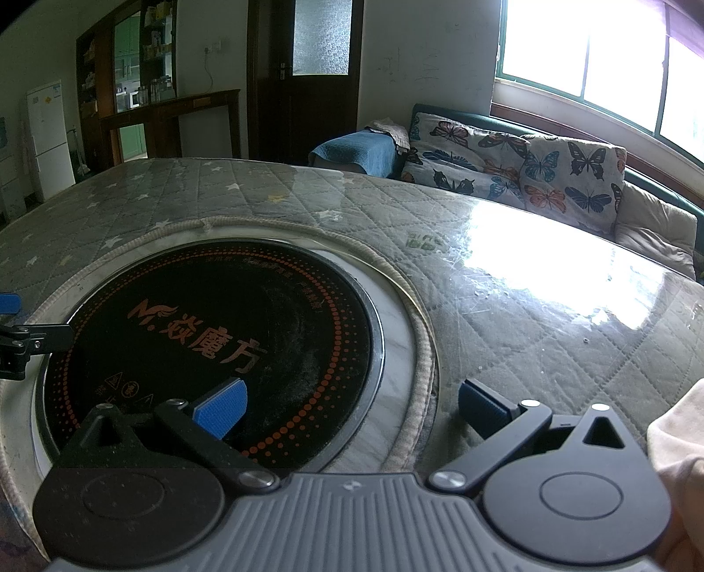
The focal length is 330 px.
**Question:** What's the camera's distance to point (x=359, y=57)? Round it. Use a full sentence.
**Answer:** Point (x=359, y=57) appears at a camera distance of 158 centimeters.

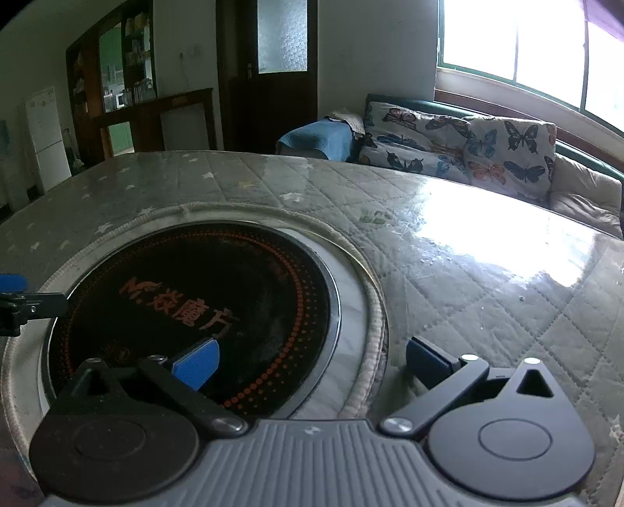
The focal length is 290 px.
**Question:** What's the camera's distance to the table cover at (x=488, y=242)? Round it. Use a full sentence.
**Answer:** The table cover at (x=488, y=242) appears at a camera distance of 27 centimeters.

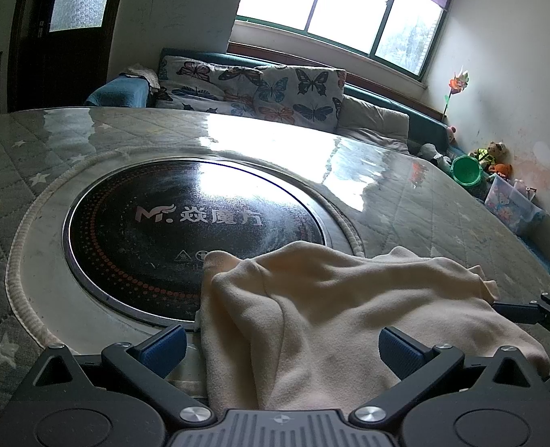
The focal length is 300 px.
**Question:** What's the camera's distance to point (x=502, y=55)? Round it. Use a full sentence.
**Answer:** Point (x=502, y=55) appears at a camera distance of 173 centimeters.

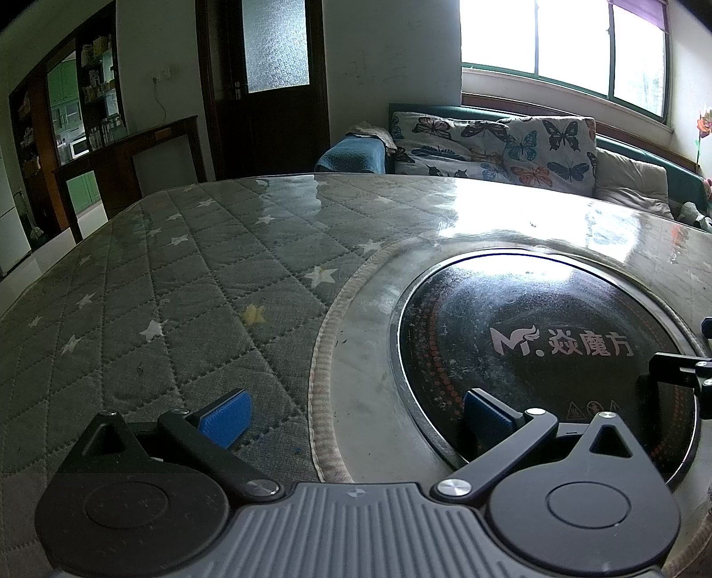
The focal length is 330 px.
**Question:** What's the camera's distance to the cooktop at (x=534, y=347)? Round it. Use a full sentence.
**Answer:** The cooktop at (x=534, y=347) appears at a camera distance of 19 centimeters.

